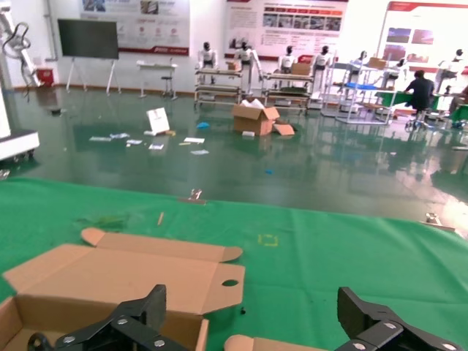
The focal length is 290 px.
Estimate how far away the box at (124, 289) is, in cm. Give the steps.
Real span ≈ 29.0 cm
Edges: (15, 289), (242, 289)
Span in the image = 242 - 15 = 227 px
Depth = focal length * real span / span in the image = 290 * 29.0 / 227 = 37.0 cm
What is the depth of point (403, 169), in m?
3.874
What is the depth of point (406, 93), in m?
5.463
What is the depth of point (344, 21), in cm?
573.3
